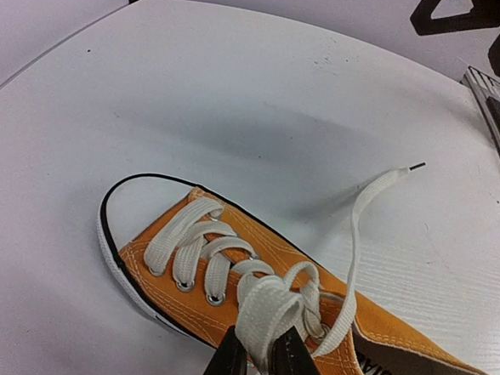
Measured at the fingertips, my distance to the shoe is 5 cm.
